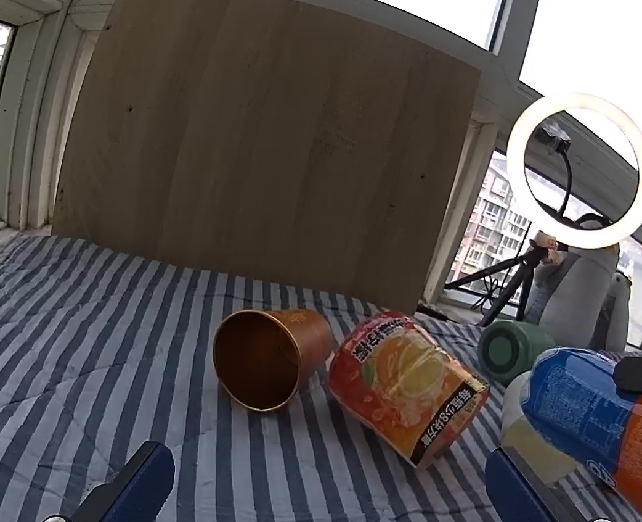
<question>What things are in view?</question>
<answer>In view are a copper cup, a red-orange printed container, a green object, a blue and orange container, a wooden board, a ring light on a tripod, a striped cloth and dark blue gripper fingers.</answer>
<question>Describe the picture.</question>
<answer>A gripper camera looks across a striped cloth where a copper cup and a printed container lie on their sides near other items, with a wooden board, a lit ring light and windows behind.</answer>
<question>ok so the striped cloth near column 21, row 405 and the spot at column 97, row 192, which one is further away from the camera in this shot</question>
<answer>The spot at column 97, row 192</answer>
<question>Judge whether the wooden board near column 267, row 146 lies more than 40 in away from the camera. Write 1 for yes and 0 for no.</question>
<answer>0</answer>
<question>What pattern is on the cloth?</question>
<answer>The cloth has dark and light stripes.</answer>
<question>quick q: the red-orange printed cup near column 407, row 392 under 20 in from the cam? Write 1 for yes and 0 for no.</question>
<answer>1</answer>
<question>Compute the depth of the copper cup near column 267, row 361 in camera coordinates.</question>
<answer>11.6 in</answer>
